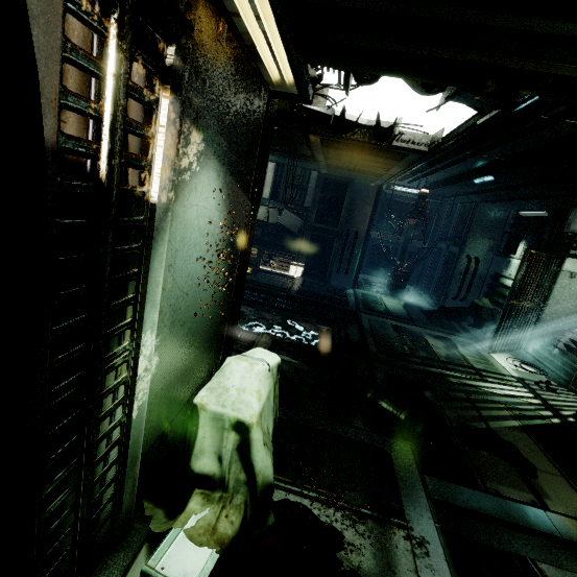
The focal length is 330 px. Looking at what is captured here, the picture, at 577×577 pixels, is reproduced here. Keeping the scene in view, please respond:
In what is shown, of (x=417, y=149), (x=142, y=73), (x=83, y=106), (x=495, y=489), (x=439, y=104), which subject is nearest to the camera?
(x=83, y=106)

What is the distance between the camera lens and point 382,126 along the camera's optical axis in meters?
5.75

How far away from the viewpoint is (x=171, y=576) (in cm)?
168

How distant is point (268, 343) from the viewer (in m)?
6.95

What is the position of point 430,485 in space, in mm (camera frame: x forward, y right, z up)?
(4082, 1687, -2346)

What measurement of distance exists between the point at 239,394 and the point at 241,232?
158cm

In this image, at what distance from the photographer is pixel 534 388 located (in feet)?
25.4

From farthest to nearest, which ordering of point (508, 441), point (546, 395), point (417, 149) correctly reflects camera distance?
point (546, 395), point (417, 149), point (508, 441)

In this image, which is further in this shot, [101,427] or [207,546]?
[207,546]

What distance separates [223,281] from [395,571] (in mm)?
2470

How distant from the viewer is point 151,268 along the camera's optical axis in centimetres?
163

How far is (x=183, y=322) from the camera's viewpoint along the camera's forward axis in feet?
7.50

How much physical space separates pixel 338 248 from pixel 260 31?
12.2 meters

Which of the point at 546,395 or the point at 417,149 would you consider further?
the point at 546,395

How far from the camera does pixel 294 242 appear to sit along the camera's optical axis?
554 inches

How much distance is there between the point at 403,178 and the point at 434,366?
9875mm

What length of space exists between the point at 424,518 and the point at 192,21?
12.0 feet

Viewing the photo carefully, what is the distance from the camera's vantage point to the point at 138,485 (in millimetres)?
2201

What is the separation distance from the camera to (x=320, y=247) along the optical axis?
13.8 meters

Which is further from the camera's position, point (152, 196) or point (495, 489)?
point (495, 489)

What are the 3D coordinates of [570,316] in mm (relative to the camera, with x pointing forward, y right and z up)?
(10025, 8190, -802)

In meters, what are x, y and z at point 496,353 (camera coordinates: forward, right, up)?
(9.70, 5.87, -1.82)

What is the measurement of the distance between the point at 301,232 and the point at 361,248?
2583 mm
